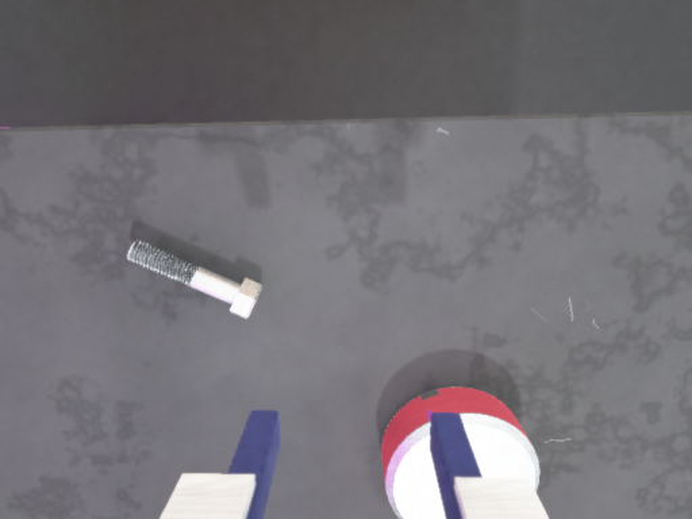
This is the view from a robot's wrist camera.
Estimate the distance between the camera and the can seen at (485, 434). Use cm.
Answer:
24.4
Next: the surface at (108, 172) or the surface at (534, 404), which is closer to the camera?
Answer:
surface at (108, 172)
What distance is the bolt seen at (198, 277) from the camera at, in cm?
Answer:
24.0
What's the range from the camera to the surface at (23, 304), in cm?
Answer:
25.8
